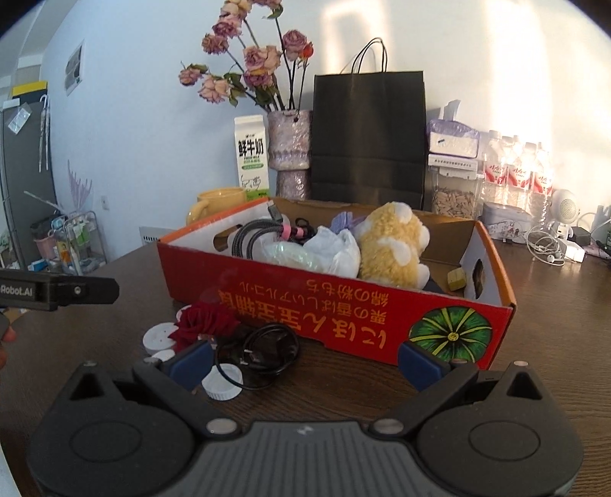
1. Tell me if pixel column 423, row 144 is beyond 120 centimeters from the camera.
no
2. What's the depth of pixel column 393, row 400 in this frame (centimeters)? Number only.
17.9
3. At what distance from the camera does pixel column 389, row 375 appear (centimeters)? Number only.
20.1
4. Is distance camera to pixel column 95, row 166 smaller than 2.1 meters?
yes
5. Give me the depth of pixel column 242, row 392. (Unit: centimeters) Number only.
19.0
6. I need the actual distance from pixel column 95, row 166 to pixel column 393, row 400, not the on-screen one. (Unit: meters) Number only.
1.848
